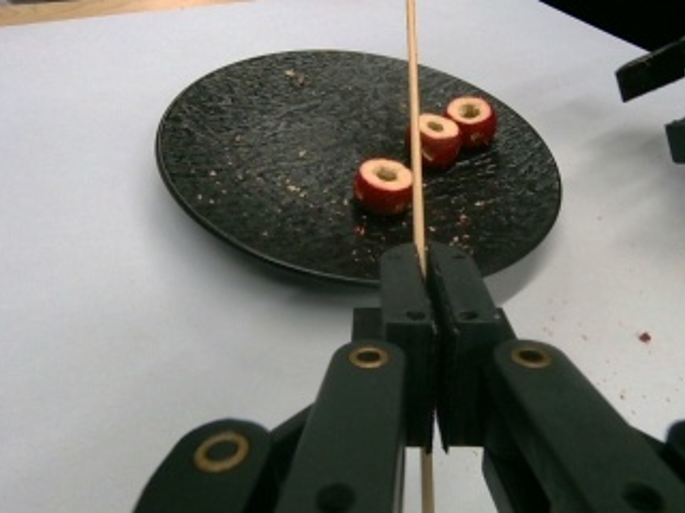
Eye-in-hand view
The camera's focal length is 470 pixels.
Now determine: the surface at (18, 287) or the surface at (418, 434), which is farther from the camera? The surface at (18, 287).
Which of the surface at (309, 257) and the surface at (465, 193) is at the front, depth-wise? The surface at (309, 257).
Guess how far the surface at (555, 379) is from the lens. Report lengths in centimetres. 6.3 cm.
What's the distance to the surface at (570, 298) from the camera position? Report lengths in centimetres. 21.3 cm.
